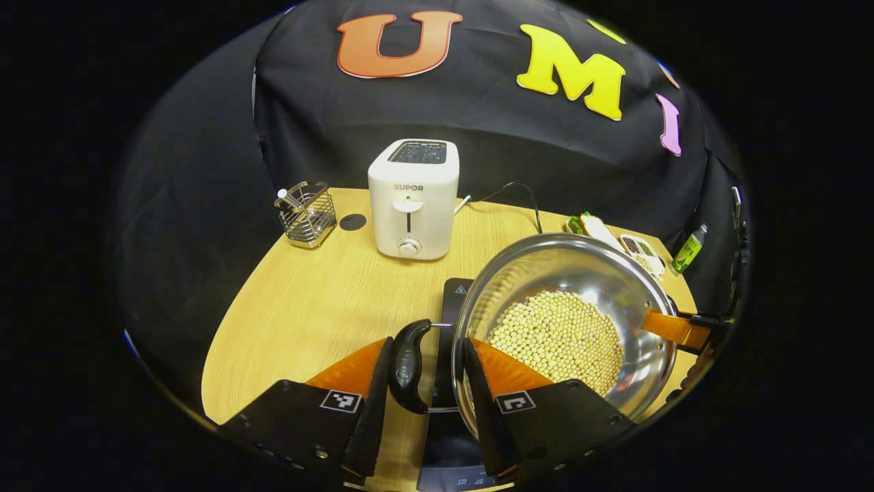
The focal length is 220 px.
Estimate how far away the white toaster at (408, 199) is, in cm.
27.6
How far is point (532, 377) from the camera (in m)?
0.083
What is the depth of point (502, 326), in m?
0.192
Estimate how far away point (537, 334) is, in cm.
18.3
